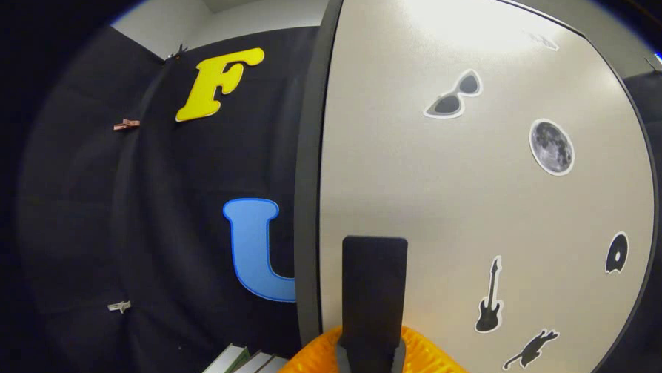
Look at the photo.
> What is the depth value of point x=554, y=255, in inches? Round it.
4
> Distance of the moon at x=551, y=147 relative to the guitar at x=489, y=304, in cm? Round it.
14
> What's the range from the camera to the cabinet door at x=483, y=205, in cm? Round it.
12
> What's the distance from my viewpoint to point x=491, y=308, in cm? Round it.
11
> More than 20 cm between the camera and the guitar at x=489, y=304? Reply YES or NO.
NO
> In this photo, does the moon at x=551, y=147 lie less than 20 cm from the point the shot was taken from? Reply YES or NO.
YES
